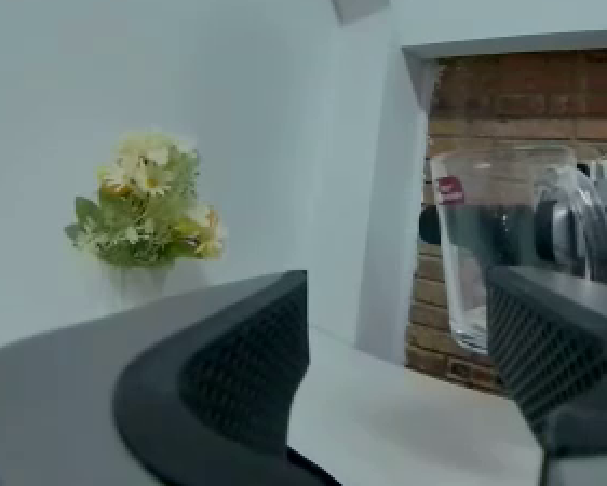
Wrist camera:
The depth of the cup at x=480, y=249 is 0.14 m.
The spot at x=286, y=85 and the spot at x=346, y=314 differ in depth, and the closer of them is the spot at x=286, y=85.
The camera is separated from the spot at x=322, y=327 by 0.76 m.
